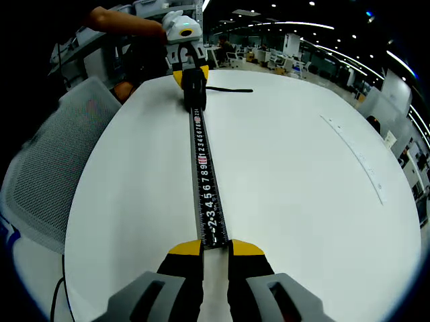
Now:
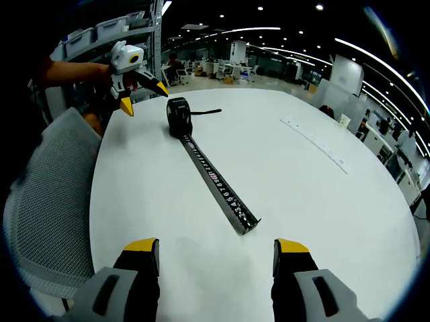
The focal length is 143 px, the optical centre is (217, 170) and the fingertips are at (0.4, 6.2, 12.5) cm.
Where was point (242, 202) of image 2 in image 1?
[220, 205]
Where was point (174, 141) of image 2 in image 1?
[183, 114]
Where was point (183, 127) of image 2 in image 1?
[194, 100]
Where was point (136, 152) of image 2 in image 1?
[144, 122]
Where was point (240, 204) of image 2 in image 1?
[217, 207]
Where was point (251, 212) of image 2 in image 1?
[225, 224]
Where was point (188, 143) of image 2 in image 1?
[195, 117]
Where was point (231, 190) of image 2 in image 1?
[215, 184]
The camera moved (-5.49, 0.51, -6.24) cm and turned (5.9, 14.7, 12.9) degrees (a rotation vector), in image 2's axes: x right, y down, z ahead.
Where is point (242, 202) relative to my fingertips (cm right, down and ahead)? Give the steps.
In image 1: (220, 205)
Lens distortion: small
Corrected for the turn = (220, 205) rotated by (-5.9, -14.7, -12.9) degrees = (192, 225)
Parallax in x = 192 − 242 = -50 px
Pixels from centre = 192 − 217 = -25 px
Depth = (focal length × move right − pixels from centre × move ahead) / parallax = (143 × (-5.49) − (-25) × (-6.24)) / (-50) = (-785.07 − 156) / (-50) = -941.07 / (-50) = 18.8 cm
Right of the camera = (x − centre x) × depth / focal length = (242 − 217) × 18.8 / 143 = 3.3 cm
Down from the camera = (y − centre y) × depth / focal length = (202 − 170) × 18.8 / 143 = 4.2 cm
From the fingertips = (right, down, depth) − fingertips = (3.3, 4.2, 18.8) − (0.4, 6.2, 12.5) = (2.9, -2.0, 6.3) cm
Would closing now pinch that exact spot? no
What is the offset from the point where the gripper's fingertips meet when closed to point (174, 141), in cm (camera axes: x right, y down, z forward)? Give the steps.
In image 1: (183, 114)
Lens distortion: small
Corrected for the turn = (183, 114) rotated by (-5.9, -14.7, -12.9) degrees = (131, 139)
Parallax in x = 131 − 174 = -43 px
Pixels from centre = 131 − 217 = -86 px
Depth = (focal length × move right − pixels from centre × move ahead) / parallax = (143 × (-5.49) − (-86) × (-6.24)) / (-43) = (-785.07 − 536.64) / (-43) = -1321.71 / (-43) = 30.7 cm
Right of the camera ≈ -9.7 cm
Down from the camera ≈ -6.5 cm
From the fingertips = (right, down, depth) − fingertips = (-9.7, -6.5, 30.7) − (0.4, 6.2, 12.5) = (-10.1, -12.7, 18.2) cm
Would closing now pinch that exact spot? no
